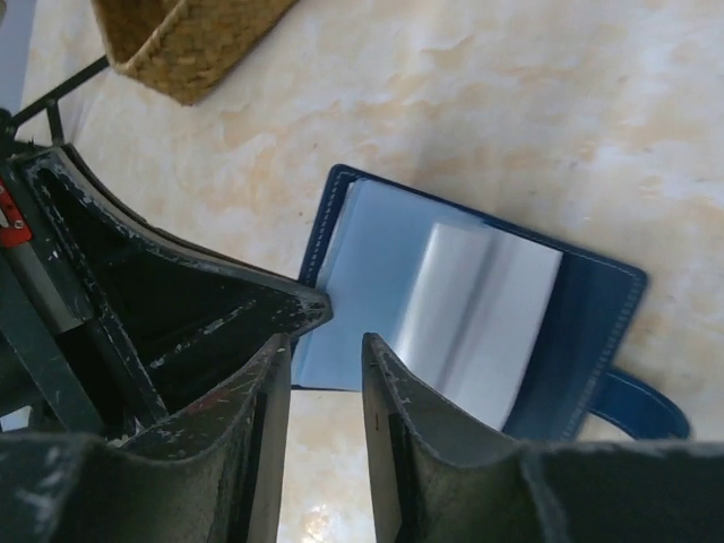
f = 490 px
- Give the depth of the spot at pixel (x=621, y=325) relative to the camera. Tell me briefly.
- Maybe 20.1 centimetres.
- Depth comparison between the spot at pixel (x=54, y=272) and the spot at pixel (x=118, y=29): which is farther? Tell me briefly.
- The spot at pixel (x=118, y=29) is the farther one.
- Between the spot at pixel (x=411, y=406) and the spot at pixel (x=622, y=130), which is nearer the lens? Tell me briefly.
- The spot at pixel (x=411, y=406) is nearer.
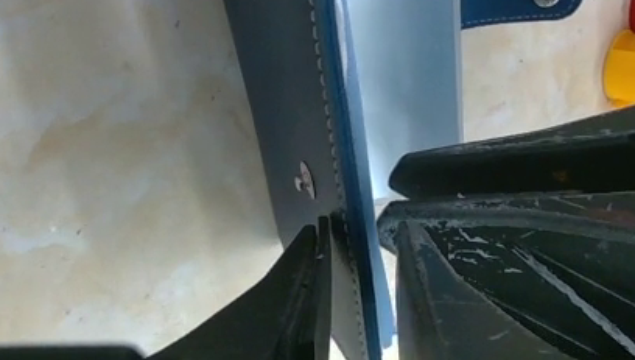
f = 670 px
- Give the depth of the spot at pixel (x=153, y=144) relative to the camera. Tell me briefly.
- Maybe 18.4 centimetres.
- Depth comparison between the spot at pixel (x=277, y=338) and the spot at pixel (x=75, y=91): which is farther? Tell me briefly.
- The spot at pixel (x=75, y=91) is the farther one.
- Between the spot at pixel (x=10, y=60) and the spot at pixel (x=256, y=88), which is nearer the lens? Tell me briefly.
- The spot at pixel (x=10, y=60) is nearer.
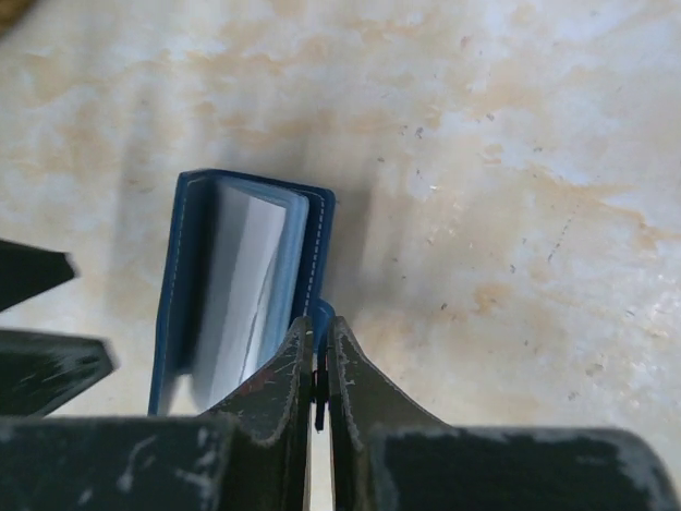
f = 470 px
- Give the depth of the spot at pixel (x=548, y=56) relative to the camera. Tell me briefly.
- Maybe 17.8 centimetres.
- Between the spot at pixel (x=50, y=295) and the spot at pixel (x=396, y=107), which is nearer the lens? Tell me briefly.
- The spot at pixel (x=396, y=107) is nearer.
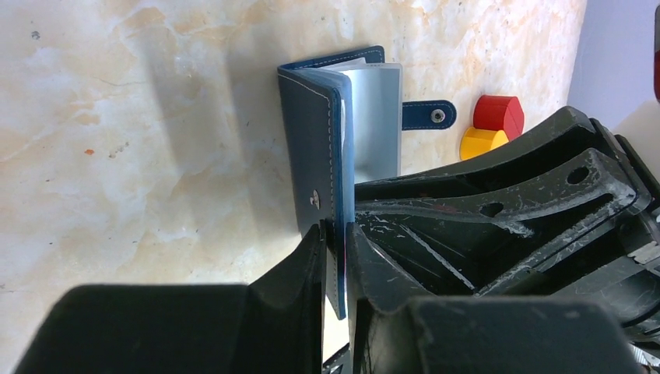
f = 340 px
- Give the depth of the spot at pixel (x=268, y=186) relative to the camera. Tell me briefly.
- Maybe 19.1 centimetres.
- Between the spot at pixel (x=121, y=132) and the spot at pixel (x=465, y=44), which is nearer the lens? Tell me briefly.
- The spot at pixel (x=121, y=132) is nearer.
